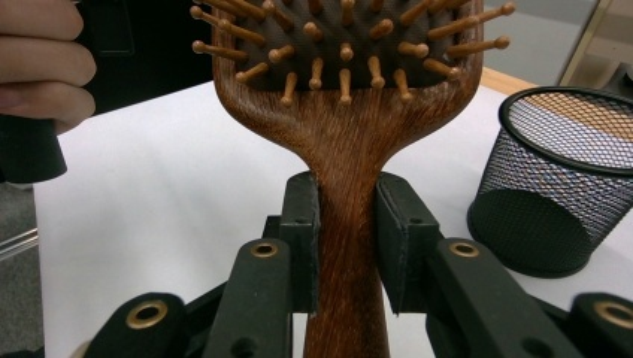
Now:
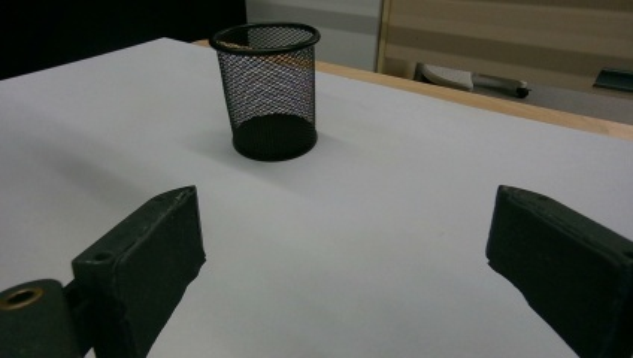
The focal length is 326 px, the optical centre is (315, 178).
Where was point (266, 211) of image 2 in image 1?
out of view
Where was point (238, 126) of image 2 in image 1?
[490, 220]
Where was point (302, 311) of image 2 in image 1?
out of view
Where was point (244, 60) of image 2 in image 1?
[556, 167]
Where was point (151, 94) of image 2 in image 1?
hidden
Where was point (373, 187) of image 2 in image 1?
out of view
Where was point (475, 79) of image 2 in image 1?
out of view
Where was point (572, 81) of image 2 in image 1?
out of view
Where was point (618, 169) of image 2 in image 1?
out of view
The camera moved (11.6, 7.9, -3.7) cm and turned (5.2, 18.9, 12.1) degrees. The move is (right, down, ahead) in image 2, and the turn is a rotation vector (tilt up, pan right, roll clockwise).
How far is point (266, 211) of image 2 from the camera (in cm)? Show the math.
Match in image 1: out of view, so can't triangulate
Estimated depth ≈ 24.1 cm
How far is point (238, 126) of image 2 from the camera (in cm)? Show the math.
Match in image 1: (490, 220)
Lens distortion: small
Without the rotation = (490, 220) rotated by (-5.2, -18.9, -12.1) degrees = (377, 221)
Shift in x = 377 - 238 = 139 px
Pixels from centre = 377 - 315 = 62 px
Depth = (focal length * move right - pixels from centre * move ahead) / shift = (326 * 11.6 - 62 * (-3.7)) / 139 = (3781.6 - (-229.4)) / 139 = 4011 / 139 = 28.9 cm
